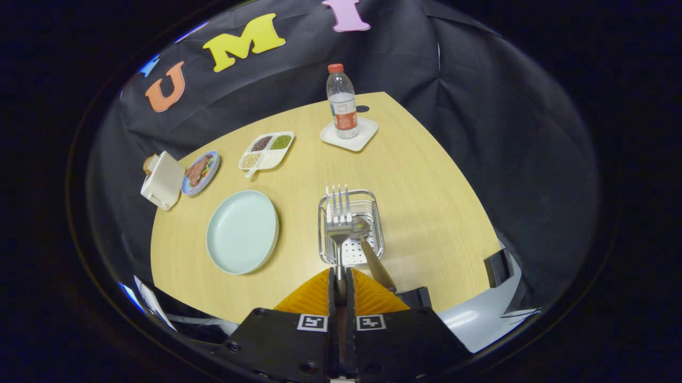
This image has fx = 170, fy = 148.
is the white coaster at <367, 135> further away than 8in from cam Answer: Yep.
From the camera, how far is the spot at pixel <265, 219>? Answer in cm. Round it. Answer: The spot at pixel <265, 219> sits about 32cm away.
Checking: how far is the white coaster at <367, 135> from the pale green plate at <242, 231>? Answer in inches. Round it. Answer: They're about 16in apart.
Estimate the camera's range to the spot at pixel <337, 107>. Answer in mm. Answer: About 336mm.
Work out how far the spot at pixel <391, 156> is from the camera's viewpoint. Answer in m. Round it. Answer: Looks like 0.39m.
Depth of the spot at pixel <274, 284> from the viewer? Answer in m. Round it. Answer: Roughly 0.25m.
